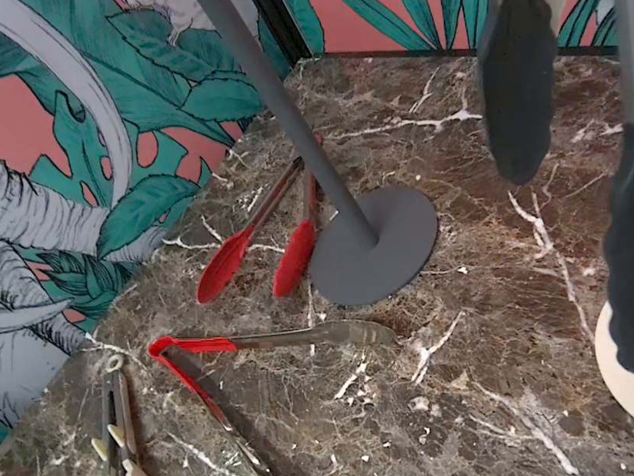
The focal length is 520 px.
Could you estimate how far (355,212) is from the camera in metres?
0.499

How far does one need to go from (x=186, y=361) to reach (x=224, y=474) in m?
0.153

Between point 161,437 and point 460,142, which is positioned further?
point 460,142

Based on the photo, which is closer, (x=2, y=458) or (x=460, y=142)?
(x=460, y=142)

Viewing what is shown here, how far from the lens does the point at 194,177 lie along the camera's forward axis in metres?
0.839

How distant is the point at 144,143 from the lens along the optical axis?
2.544ft

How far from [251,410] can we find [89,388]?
27.0 centimetres

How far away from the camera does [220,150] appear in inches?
33.89

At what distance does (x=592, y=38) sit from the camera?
0.574 metres

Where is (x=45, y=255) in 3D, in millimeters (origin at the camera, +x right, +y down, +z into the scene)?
(-367, 26, 713)

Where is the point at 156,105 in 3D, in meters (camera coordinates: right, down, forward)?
(-0.229, -0.171, 0.779)

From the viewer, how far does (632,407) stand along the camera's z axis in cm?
31.8

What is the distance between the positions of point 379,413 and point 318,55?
601 millimetres

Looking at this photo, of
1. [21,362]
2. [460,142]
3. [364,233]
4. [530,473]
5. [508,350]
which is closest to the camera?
[530,473]

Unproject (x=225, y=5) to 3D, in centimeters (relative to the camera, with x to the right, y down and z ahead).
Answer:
(-6.2, -14.4, 37.8)

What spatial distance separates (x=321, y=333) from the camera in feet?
1.573

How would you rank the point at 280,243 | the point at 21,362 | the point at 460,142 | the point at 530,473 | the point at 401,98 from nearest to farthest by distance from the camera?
the point at 530,473 < the point at 460,142 < the point at 280,243 < the point at 401,98 < the point at 21,362

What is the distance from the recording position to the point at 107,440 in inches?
20.42

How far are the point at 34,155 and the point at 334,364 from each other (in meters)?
0.479

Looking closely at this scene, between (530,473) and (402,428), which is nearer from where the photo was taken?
(530,473)

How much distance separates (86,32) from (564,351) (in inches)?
25.97

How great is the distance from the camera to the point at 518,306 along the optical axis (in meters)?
0.406

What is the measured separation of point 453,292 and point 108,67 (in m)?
0.545
